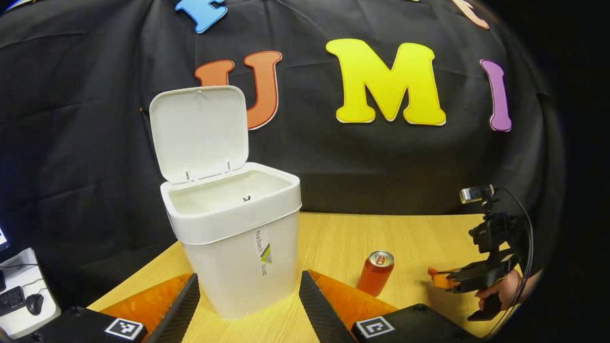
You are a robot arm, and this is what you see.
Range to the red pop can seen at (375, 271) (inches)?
14.6 inches
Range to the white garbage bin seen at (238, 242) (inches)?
10.7 inches
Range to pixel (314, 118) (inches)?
25.0 inches
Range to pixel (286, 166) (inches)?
27.6 inches
